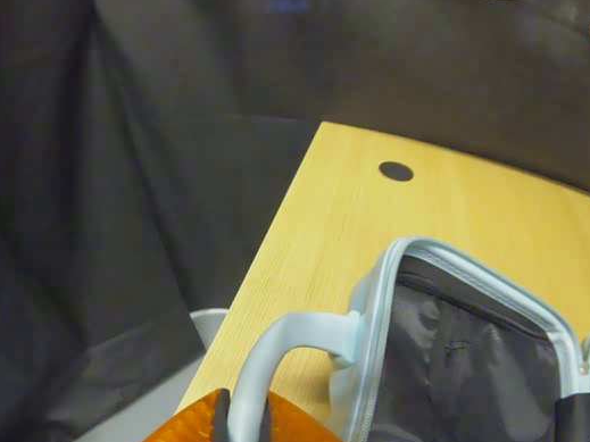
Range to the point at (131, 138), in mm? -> 599
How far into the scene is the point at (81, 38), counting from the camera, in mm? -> 422
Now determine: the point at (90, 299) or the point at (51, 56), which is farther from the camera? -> point at (90, 299)
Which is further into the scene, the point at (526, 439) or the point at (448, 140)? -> point at (448, 140)
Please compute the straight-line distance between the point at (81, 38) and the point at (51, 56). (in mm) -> 65
